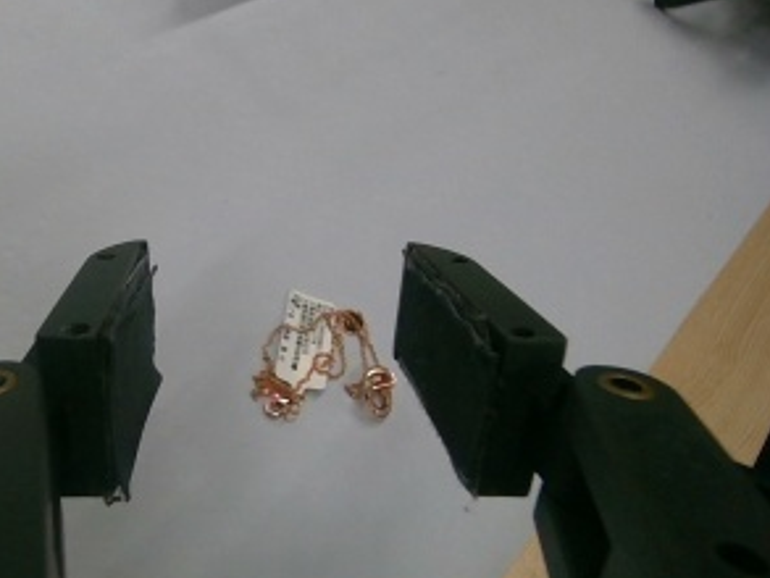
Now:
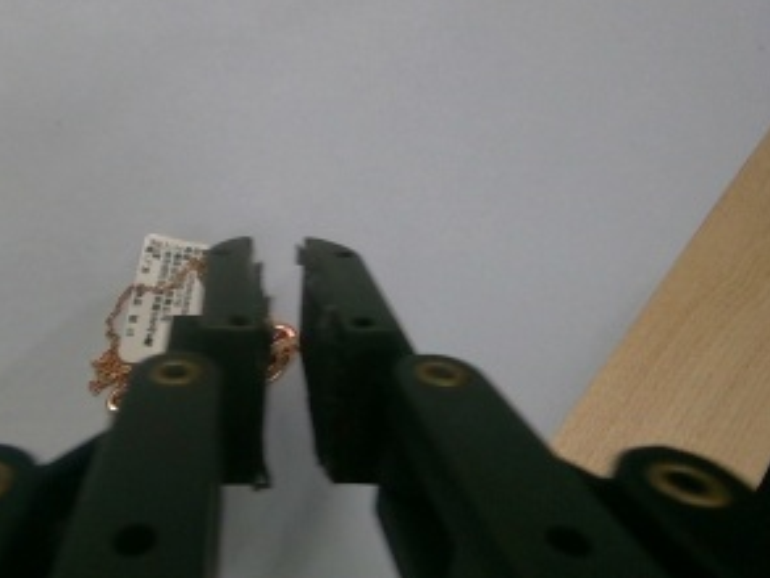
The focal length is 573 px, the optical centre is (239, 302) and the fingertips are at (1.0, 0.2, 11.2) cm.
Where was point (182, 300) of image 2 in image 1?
[316, 340]
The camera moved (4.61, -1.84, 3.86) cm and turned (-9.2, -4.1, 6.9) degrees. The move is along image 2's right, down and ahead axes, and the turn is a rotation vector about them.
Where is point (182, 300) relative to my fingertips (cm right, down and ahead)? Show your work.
Same point in image 1: (316, 340)
Lens distortion: small
Without the rotation = (316, 340) rotated by (9.2, 4.1, -6.9) degrees = (357, 236)
Shift in x = 357 - 182 = 175 px
Pixels from centre = 357 - 239 = 118 px
Depth = (focal length × move right - pixels from centre × move ahead) / shift = (573 × 4.61 - 118 × 3.86) / 175 = (2641.53 - 455.48) / 175 = 2186.05 / 175 = 12.5 cm
Right of the camera = (x - centre x) × depth / focal length = (182 - 239) × 12.5 / 573 = -1.2 cm
Down from the camera = (y - centre y) × depth / focal length = (300 - 302) × 12.5 / 573 = 0.0 cm
From the fingertips = (right, down, depth) - fingertips = (-1.2, 0.0, 12.5) - (1.0, 0.2, 11.2) = (-2.2, -0.2, 1.3) cm
Is that point where the fingertips would close? maybe
